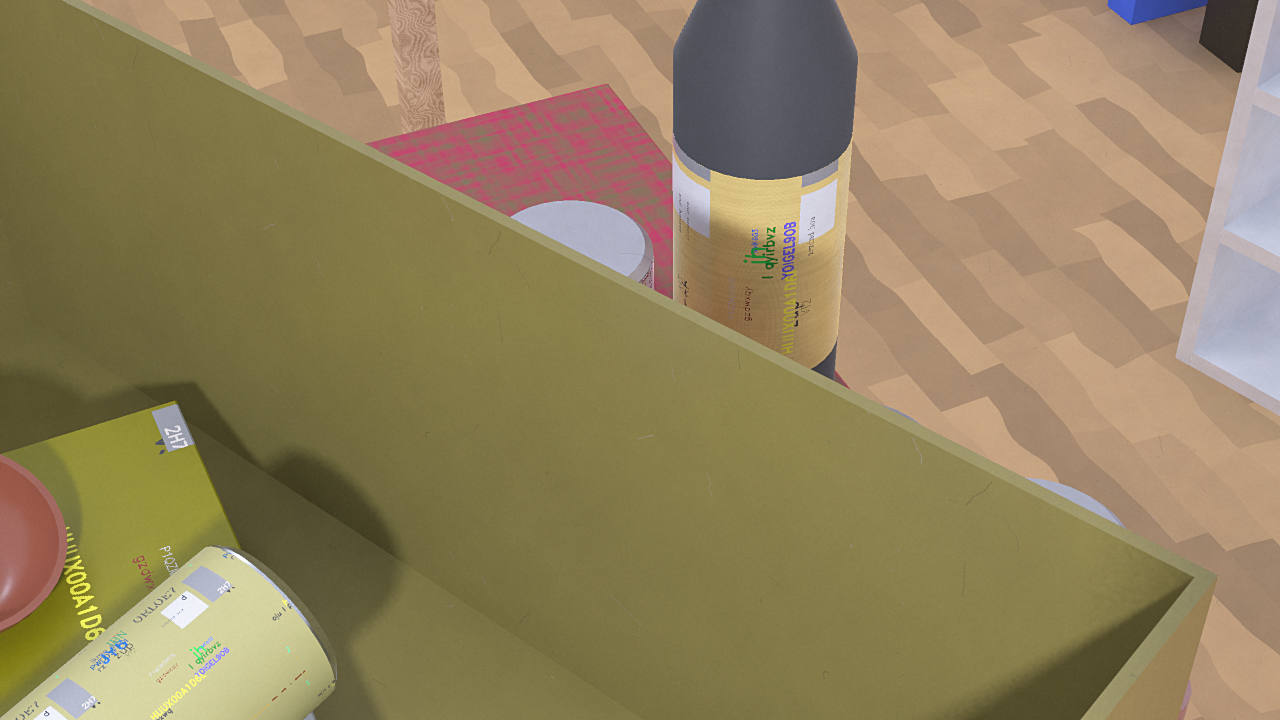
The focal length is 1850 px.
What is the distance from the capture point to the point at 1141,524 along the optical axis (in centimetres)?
177.8

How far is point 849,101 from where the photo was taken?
0.754 meters

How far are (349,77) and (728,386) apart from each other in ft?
6.223

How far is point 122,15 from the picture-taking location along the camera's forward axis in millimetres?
2524

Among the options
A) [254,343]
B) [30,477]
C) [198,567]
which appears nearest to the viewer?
[198,567]

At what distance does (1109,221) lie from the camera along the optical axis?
7.032 ft

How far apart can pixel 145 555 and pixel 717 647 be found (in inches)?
8.94

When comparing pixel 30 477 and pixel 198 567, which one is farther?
pixel 30 477

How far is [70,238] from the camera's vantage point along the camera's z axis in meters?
0.845

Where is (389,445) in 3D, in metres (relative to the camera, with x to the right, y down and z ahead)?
(-0.101, 0.035, 0.750)

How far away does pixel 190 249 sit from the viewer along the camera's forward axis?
773 mm

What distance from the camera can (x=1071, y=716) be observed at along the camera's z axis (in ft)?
1.833

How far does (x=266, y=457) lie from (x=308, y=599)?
3.17 inches

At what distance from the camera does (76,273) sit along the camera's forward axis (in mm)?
860

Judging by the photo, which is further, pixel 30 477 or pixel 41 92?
pixel 41 92

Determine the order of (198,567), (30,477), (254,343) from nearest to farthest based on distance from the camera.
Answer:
(198,567)
(30,477)
(254,343)

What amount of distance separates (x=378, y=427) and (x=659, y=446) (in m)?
0.166

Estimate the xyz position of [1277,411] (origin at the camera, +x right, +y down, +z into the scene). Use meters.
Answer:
(0.651, 0.053, 1.890)

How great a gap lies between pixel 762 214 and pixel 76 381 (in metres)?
0.351

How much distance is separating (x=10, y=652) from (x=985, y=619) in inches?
14.12

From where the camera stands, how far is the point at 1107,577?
51.7 centimetres

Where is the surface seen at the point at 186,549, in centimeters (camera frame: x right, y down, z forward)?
(-17.6, 7.4, 72.0)
